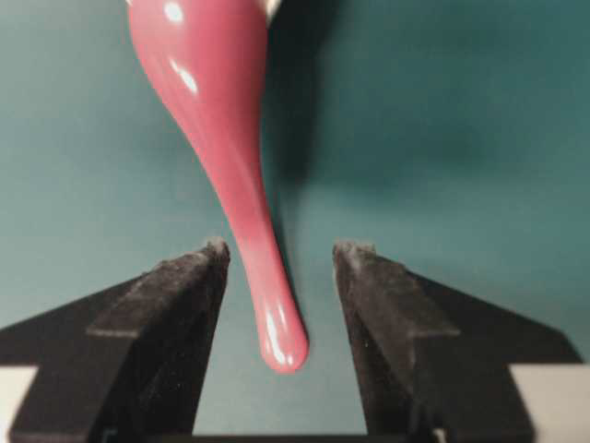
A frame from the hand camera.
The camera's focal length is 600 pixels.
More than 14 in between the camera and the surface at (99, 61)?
no
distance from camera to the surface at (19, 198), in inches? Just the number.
8.5
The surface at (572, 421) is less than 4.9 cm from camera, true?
no
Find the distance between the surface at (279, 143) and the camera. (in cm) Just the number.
20.8
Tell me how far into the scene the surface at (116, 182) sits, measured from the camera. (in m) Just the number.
0.213
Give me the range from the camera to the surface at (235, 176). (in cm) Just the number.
18.4
